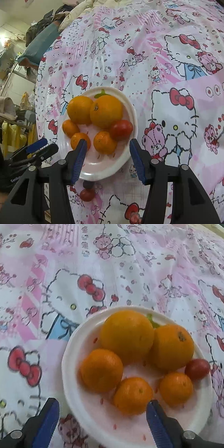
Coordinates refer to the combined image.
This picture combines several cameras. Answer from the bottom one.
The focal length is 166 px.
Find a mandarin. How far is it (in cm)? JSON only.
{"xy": [101, 370], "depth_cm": 16.3}
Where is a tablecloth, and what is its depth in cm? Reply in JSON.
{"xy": [7, 321], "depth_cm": 17.1}
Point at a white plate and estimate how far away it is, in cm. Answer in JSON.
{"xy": [128, 440], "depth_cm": 15.7}
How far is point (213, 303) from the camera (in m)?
0.288
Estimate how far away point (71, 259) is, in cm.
25.3
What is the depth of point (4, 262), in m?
0.203
